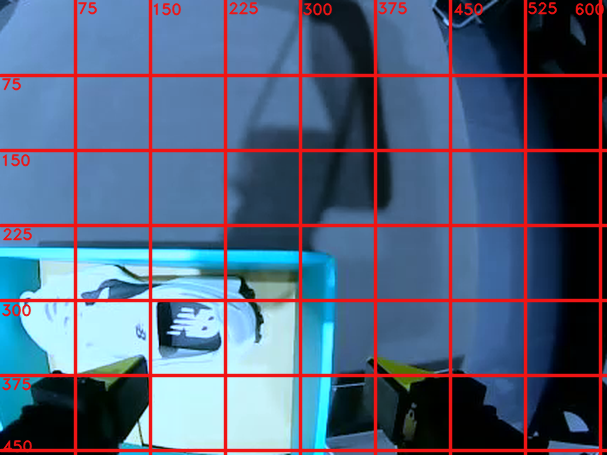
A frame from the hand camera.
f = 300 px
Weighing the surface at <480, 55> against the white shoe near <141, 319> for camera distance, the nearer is the white shoe near <141, 319>.
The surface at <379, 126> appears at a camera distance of 397 millimeters.
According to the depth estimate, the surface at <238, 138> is 361 millimeters from the camera.
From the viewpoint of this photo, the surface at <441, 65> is 434 millimeters away.
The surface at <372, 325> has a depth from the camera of 371 millimeters.
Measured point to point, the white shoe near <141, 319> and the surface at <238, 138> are 243 millimeters apart.
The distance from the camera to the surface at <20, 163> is 300 millimeters.
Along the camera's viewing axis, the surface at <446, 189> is 410 millimeters out.
